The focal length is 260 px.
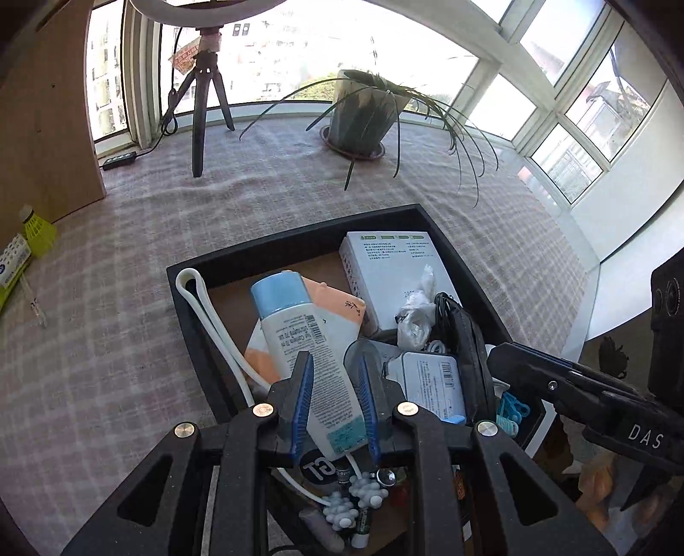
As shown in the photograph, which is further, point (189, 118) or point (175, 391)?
point (189, 118)

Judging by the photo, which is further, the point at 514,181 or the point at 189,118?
the point at 514,181

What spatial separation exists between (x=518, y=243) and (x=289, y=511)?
596 millimetres

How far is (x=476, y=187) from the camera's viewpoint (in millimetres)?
520

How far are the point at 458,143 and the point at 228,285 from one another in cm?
76.3

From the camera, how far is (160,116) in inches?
11.85

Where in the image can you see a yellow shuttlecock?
[37,227]

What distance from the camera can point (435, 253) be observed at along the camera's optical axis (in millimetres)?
302

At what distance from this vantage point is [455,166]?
1.771ft

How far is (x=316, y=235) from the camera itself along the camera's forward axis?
0.849 ft

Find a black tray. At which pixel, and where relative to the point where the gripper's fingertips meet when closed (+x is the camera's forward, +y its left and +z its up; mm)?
[299, 242], offset (124, 38, 81)

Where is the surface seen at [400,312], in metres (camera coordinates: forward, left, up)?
(0.226, -0.055, -0.020)

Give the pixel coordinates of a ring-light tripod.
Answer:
(200, 107)

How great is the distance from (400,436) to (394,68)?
0.69 meters

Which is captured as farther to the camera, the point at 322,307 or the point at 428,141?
the point at 428,141

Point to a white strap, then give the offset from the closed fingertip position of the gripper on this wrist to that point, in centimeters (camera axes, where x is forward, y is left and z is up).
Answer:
(205, 316), offset (4.3, 9.5, 1.6)

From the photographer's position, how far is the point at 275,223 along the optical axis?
0.30m

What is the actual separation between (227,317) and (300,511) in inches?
7.33

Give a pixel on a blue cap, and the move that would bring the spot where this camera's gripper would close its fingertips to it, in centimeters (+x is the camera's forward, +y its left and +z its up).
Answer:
[281, 293], offset (4.7, 3.8, 3.2)

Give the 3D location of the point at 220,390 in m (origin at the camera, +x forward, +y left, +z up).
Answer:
(0.163, 0.082, -0.071)

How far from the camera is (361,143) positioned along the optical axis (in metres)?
0.39

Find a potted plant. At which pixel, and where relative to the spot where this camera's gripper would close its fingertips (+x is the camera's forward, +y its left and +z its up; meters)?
(362, 115), offset (0.208, -0.038, 0.301)

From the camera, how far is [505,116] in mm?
773
